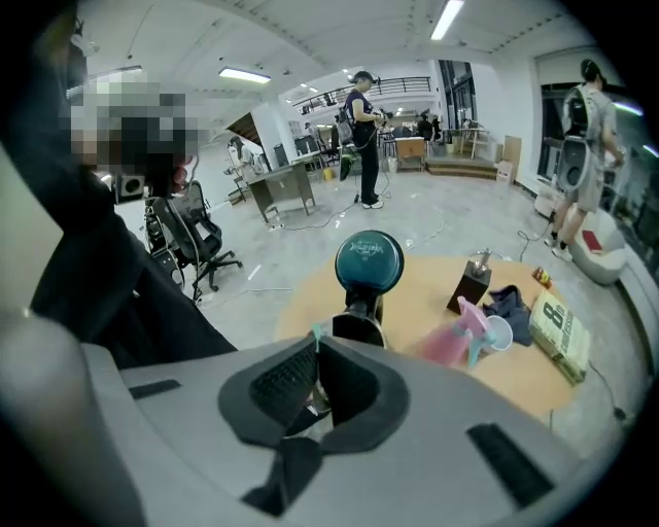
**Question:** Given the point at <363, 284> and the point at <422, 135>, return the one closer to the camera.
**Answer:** The point at <363, 284>

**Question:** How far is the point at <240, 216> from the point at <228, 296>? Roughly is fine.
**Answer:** Approximately 2.6 metres

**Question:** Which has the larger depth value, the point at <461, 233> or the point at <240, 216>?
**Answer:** The point at <240, 216>

